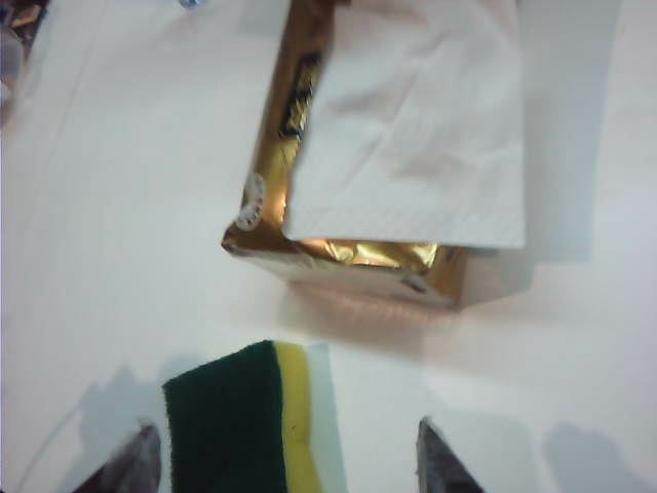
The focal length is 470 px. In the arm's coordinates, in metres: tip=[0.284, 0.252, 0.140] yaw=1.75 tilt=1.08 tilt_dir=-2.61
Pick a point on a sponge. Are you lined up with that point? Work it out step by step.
Sponge: at (238, 410)
Spot straight below the gripper: (472, 446)
Error right in the picture ≈ -0.095 m
Error up in the picture ≈ 0.013 m
Picture right, in the arm's axes = (cos(yaw), sin(yaw)) = (cos(1.75), sin(1.75)) = (-0.178, 0.984)
Picture up, in the arm's axes = (-sin(yaw), cos(yaw)) = (-0.984, -0.178)
Move = error right × picture right + error up × picture up = -0.095 × (-0.178, 0.984) + 0.013 × (-0.984, -0.178) = (0.004, -0.096) m
New position = tip + move = (0.284, 0.252) + (0.004, -0.096) = (0.288, 0.156) m
Distance to move = √(0.004² + (-0.096)²) = 0.096 m
Lined up (within 0.02 m)? 0.096 ≥ 0.02, so no
